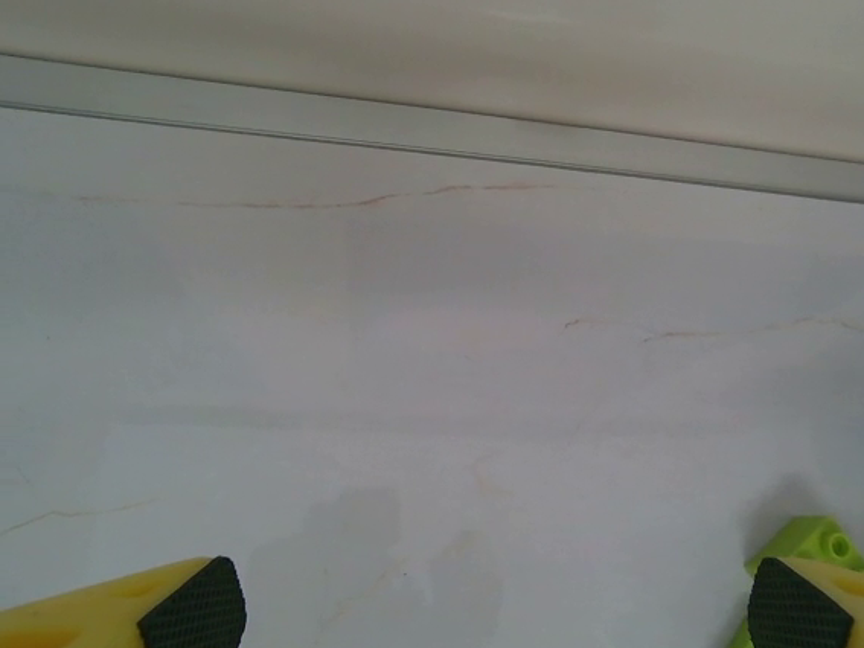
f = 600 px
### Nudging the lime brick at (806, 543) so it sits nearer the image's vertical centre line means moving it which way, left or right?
left

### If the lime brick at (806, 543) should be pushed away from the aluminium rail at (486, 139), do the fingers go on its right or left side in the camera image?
left

